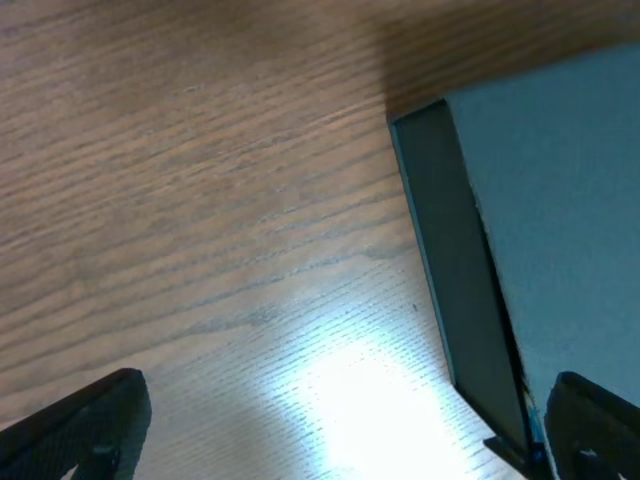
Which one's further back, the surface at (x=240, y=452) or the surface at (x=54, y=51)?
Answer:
surface at (x=240, y=452)
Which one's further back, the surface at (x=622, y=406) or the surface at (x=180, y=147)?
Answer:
surface at (x=180, y=147)
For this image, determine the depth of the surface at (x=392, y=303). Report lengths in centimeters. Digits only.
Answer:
26.9
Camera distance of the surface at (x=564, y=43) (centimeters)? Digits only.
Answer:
26.0
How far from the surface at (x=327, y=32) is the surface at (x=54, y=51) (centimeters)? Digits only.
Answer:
14.0
